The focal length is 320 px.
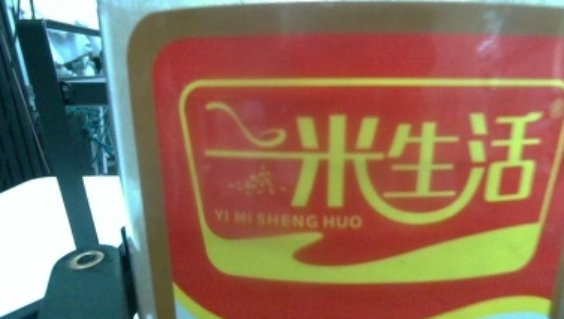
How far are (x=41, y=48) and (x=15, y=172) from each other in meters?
1.16

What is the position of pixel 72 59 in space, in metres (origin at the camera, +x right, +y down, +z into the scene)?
(-1.423, -0.681, 2.221)

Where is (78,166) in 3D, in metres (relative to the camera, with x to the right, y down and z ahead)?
(-0.120, 0.004, 0.192)

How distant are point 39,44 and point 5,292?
0.26 m

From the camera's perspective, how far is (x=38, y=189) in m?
0.50

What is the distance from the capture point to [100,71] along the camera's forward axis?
6.951 ft

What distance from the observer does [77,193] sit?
7.74 inches

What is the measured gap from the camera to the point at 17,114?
1.02m

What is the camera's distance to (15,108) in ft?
3.34

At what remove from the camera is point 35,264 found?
337 millimetres

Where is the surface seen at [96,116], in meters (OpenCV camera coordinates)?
(-1.140, -0.267, 2.007)

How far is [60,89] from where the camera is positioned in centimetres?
17.9

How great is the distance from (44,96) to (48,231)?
29.0 centimetres

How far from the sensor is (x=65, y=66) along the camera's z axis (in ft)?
7.26

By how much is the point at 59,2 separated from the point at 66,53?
34.7cm

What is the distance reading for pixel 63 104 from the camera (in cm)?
18.1
